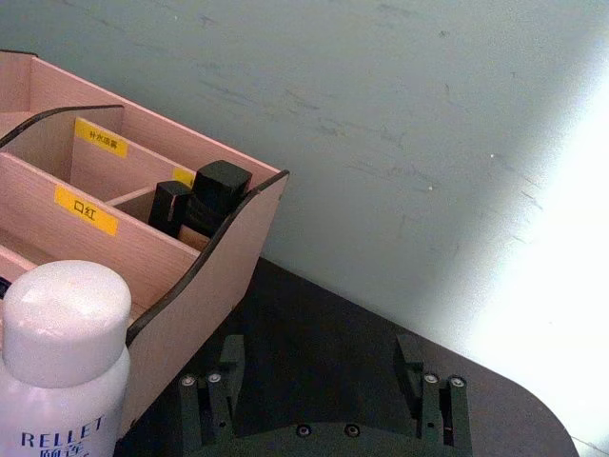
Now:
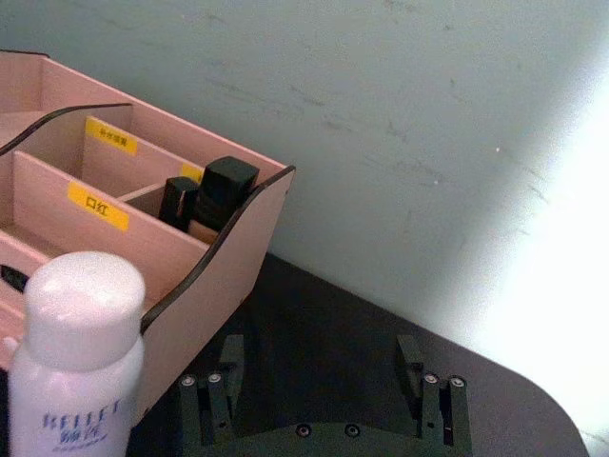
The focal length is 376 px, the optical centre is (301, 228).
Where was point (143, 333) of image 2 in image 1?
[129, 344]
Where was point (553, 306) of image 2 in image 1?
[546, 312]
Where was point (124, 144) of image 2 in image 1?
[114, 146]
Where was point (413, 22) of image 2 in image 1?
[408, 27]
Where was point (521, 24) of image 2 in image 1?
[516, 31]
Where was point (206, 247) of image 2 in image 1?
[196, 253]
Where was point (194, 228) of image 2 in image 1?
[185, 233]
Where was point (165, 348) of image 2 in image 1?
[153, 358]
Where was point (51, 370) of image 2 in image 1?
[30, 386]
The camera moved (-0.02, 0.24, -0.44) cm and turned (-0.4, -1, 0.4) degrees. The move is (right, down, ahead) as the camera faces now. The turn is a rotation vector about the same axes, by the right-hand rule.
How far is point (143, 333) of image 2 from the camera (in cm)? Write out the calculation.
Same point in image 1: (129, 344)
Lens distortion: small
Corrected for the turn = (129, 344) rotated by (0.4, 1, -0.4) degrees = (138, 341)
Disparity in y = 341 - 333 = 8 px, too small to triangulate
Depth ≈ 18.0 cm
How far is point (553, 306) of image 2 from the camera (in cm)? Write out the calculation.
Same point in image 1: (546, 312)
Lens distortion: small
Corrected for the turn = (546, 312) rotated by (0.4, 1, -0.4) degrees = (556, 308)
Disparity in x = 556 - 553 = 3 px, too small to triangulate
Depth ≈ 39.3 cm
